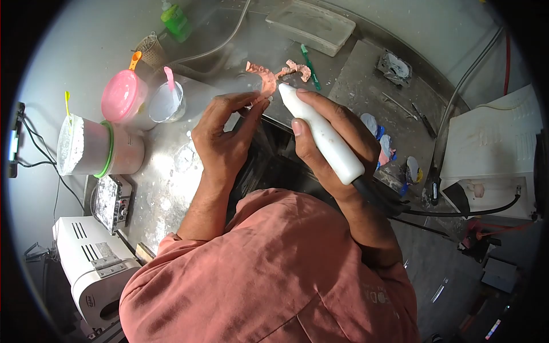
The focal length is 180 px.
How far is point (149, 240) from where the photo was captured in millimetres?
463

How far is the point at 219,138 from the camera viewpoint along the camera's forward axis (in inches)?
7.68

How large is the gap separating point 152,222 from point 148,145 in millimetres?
263

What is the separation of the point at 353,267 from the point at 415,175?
379mm

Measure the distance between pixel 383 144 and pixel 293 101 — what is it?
35.8 centimetres

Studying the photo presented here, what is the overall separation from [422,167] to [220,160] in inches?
22.65

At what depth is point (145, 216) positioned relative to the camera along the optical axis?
0.472 m

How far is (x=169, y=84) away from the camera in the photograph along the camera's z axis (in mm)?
390

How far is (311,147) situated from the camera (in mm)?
158

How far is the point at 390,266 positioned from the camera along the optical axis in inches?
9.79

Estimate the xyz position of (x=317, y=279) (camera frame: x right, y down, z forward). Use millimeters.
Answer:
(43, 118, 168)

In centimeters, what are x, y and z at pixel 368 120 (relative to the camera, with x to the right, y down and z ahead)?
(24.1, -14.5, 41.3)

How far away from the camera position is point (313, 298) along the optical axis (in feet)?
0.471

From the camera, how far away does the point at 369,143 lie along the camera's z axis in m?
0.148

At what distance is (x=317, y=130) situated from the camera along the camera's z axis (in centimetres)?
15.4

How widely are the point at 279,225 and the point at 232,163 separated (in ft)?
0.358

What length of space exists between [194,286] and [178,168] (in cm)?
42.3

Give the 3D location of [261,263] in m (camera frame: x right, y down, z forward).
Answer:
(-0.019, 0.096, 0.173)

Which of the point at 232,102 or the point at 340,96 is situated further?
the point at 340,96
